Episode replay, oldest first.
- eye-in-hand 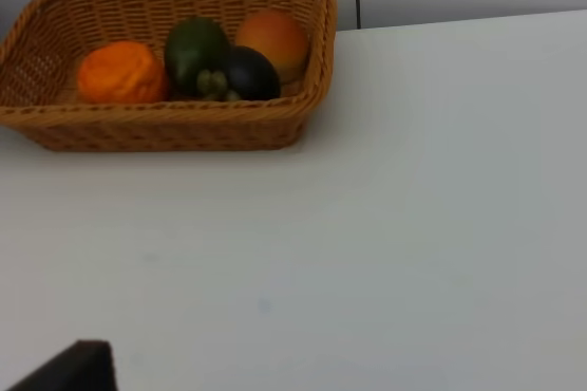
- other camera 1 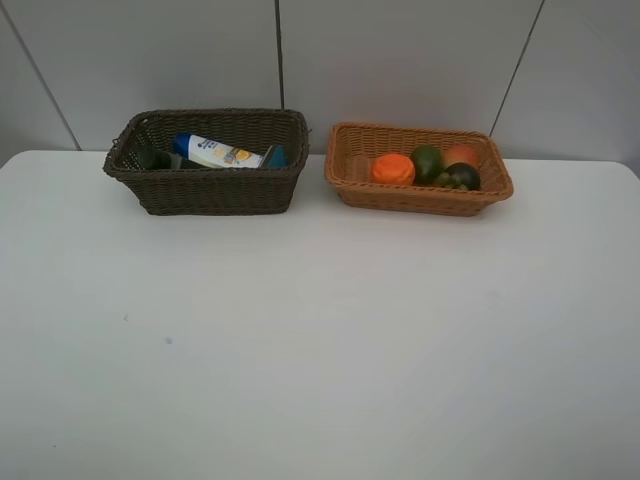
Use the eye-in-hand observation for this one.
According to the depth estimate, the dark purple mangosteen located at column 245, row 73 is 519 millimeters from the camera.
